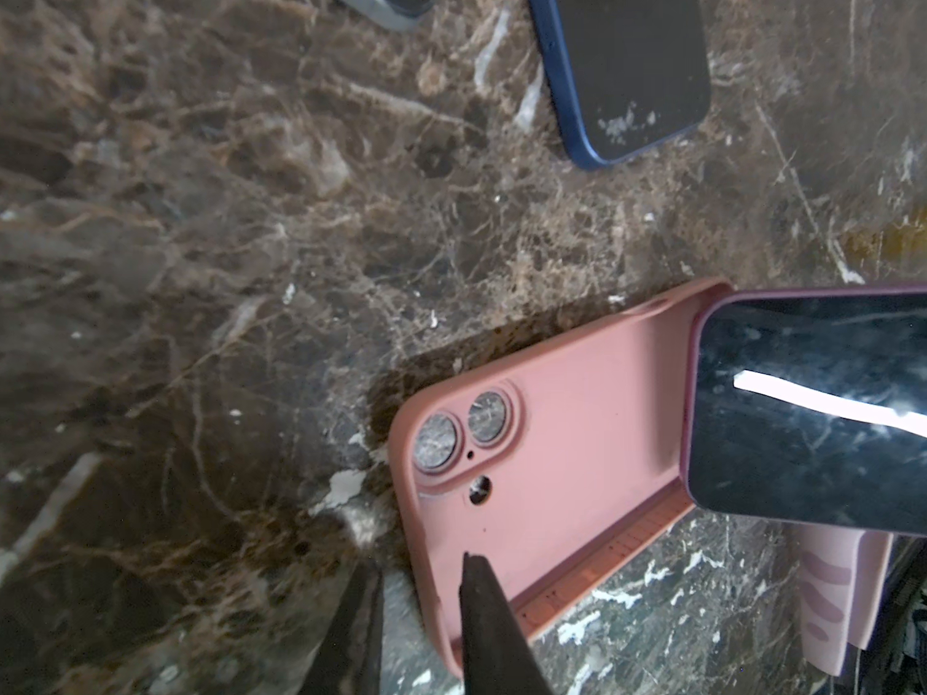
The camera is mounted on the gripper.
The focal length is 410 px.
1. Is the claim 'the purple-edged phone at pixel 851,417 is not on the left side of the photo' correct?
yes
2. Would moving the gripper left in the camera's view bring it closer to the blue-edged phone at pixel 621,36?
no
3. Which of the purple-edged phone at pixel 851,417 or the blue-edged phone at pixel 621,36 sits with a smaller gap to the image's upper border?
the blue-edged phone
4. Someone sees this photo directly on a screen. Which half, right or left, should they look at to find the blue-edged phone at pixel 621,36?
right
